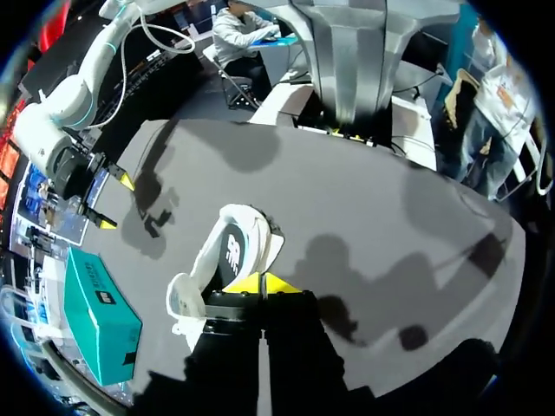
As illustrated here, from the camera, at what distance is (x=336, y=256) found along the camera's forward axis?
0.28 meters

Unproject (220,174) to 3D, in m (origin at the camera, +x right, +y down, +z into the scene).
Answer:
(-0.115, -0.075, 0.413)

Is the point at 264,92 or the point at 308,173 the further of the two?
the point at 264,92

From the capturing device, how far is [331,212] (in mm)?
315

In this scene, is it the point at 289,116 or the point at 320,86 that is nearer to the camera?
the point at 320,86

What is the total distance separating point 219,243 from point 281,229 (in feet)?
0.37

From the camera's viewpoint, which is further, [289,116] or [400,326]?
[289,116]

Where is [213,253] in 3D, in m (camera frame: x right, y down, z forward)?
(-0.087, 0.073, 0.269)

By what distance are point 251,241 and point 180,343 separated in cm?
31.4

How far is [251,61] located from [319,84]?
915 mm

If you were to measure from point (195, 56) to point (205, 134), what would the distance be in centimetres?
259.4

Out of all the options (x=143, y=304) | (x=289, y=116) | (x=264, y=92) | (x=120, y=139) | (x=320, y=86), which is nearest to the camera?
(x=143, y=304)

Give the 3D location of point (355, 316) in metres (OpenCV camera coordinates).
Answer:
(0.140, 0.181, 0.238)

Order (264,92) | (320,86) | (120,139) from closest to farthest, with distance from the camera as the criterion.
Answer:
(320,86)
(264,92)
(120,139)

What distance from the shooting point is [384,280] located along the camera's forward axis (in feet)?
0.81

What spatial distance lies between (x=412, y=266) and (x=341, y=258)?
0.457 feet

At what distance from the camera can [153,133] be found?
0.60m

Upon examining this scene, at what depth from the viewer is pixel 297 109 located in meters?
0.74

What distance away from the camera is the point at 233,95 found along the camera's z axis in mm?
1745

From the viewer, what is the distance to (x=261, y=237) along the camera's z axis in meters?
0.25

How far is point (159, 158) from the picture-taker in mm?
520

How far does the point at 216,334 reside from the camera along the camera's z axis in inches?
2.56

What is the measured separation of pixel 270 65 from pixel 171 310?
4.185 ft
